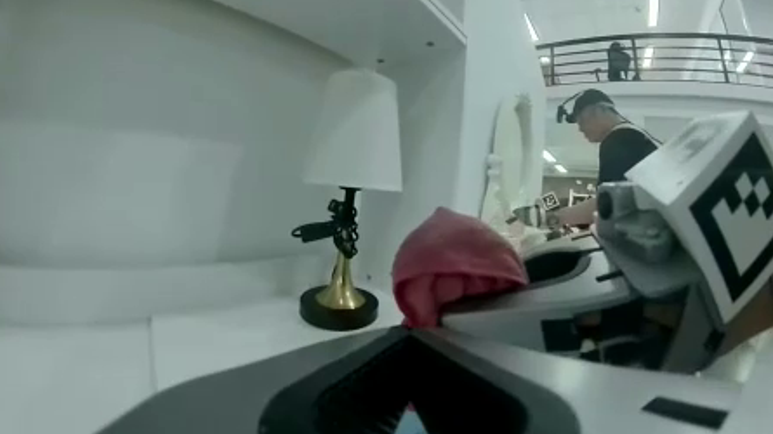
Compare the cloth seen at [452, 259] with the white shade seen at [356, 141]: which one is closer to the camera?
The cloth.
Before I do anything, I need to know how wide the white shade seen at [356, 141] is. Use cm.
Approximately 12.0 centimetres.
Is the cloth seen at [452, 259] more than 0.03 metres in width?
Yes.
